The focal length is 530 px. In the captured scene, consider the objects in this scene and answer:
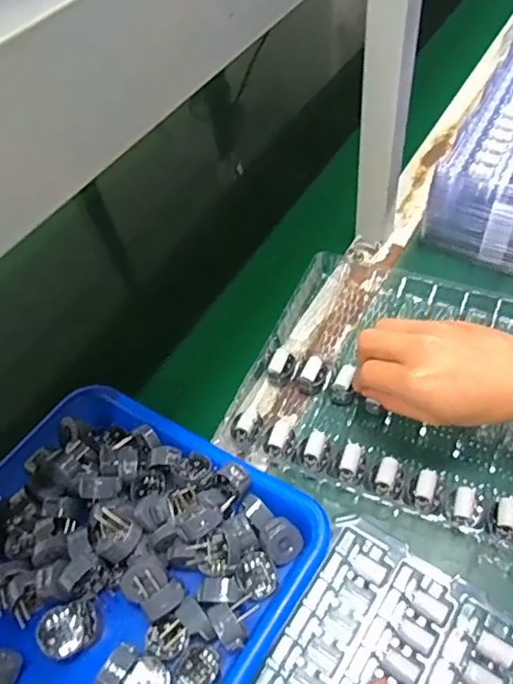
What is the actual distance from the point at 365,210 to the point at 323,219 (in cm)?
4.8

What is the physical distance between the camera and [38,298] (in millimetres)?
795

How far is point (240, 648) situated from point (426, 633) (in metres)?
0.112

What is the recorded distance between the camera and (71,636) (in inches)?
12.66

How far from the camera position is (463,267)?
1.714ft

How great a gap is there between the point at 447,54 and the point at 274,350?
131.5 centimetres

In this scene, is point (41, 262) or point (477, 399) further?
point (41, 262)

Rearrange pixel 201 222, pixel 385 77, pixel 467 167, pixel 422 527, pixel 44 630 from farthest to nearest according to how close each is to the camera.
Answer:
pixel 201 222, pixel 467 167, pixel 385 77, pixel 422 527, pixel 44 630

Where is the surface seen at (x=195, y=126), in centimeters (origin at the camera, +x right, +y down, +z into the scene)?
(-10.2, -36.8, 96.1)

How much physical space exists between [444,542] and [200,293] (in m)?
0.779

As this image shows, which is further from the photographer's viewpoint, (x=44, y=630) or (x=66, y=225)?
(x=66, y=225)

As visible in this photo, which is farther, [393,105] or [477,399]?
[393,105]

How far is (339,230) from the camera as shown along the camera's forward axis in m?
0.543

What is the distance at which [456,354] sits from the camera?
0.334 m

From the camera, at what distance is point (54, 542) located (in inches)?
14.15

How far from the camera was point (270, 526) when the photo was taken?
339 mm

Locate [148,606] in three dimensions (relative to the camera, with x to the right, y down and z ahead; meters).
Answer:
(-0.066, 0.162, 0.321)

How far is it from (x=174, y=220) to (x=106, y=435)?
0.650m

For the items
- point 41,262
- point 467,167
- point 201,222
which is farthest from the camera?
point 201,222

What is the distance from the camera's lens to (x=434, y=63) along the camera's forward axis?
1.442 metres

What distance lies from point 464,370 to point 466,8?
133.9cm

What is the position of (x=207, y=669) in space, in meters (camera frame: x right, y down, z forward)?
(-0.029, 0.193, 0.304)

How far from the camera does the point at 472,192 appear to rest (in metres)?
0.467
